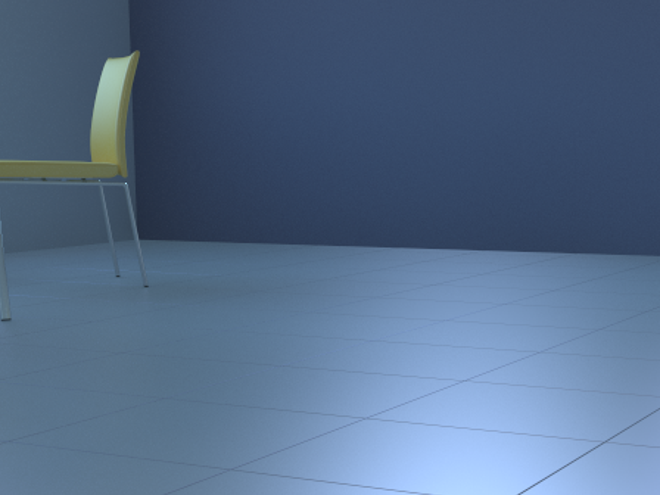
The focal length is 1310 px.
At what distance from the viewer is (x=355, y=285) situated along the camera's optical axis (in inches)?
155

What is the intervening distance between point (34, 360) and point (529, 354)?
0.98 metres

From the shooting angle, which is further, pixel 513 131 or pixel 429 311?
pixel 513 131

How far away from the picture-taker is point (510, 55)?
5.03m

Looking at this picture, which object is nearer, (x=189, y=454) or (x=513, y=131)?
(x=189, y=454)

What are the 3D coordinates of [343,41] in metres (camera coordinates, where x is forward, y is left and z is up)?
(5.41, -0.06, 0.84)

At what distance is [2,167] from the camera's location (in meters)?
3.79

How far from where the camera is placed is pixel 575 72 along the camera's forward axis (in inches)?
193

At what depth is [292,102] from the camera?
556cm

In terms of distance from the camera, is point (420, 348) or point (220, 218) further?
point (220, 218)

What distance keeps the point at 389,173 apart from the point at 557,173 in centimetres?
73

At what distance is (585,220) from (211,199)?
1744 mm

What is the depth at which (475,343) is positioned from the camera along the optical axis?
108 inches

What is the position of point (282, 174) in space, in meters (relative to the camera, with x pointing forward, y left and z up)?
(5.61, 0.20, 0.31)

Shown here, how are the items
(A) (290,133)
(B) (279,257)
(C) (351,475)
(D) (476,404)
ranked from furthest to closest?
(A) (290,133) > (B) (279,257) > (D) (476,404) > (C) (351,475)

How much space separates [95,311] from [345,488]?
1923 millimetres

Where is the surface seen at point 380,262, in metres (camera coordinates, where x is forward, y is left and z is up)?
(4.67, -0.18, -0.06)

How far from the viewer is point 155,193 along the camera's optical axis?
5.98 m

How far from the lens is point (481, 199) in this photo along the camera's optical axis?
16.8ft

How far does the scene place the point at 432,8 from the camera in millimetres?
5184

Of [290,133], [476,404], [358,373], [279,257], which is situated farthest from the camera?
[290,133]

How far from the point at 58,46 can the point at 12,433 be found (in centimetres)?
386

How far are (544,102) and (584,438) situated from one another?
3.27m
